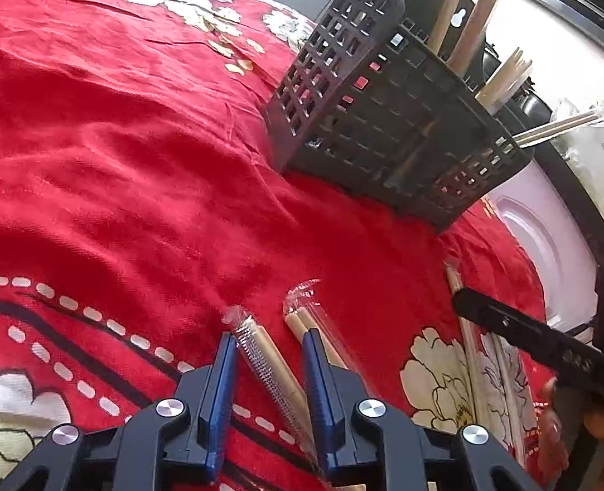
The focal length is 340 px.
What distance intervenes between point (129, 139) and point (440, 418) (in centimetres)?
20.2

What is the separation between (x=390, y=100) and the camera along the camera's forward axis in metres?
0.171

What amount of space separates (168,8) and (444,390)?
0.369m

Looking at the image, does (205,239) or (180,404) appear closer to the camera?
(180,404)

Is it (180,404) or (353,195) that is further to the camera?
(353,195)

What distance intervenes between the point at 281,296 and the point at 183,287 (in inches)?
1.66

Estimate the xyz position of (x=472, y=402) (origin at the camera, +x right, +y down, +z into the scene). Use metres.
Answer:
(0.114, 0.098, 0.187)

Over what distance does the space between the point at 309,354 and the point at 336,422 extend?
0.111 feet

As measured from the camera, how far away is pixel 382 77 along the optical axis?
6.19 inches

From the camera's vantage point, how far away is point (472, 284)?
27.5 cm

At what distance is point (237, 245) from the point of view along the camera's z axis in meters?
0.139

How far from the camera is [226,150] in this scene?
0.511ft

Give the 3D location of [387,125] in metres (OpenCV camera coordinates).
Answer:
(0.050, -0.069, 0.186)

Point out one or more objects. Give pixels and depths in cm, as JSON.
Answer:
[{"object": "dark grid utensil caddy", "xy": [386, 126], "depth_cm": 18.7}, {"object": "red flowered cloth", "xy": [40, 159], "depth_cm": 10.0}]

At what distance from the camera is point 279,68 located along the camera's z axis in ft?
0.919

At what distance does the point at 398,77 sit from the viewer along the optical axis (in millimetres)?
159

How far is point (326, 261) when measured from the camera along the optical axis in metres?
0.167

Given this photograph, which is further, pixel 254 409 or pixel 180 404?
pixel 254 409
